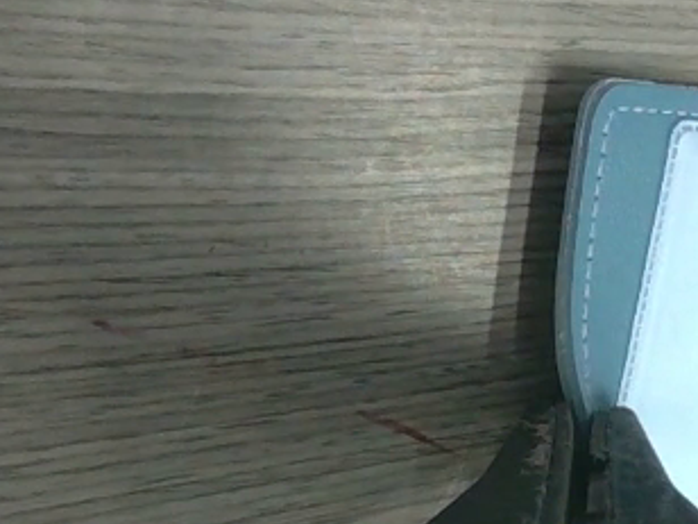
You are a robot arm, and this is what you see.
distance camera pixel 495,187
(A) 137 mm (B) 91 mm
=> A
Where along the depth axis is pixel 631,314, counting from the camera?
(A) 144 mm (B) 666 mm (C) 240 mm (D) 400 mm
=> A
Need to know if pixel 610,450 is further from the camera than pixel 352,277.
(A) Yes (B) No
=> B
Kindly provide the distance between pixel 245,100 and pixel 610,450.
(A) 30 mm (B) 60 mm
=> B
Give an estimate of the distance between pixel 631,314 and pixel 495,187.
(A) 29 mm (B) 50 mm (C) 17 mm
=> A
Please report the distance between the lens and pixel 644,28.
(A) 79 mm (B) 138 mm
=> B
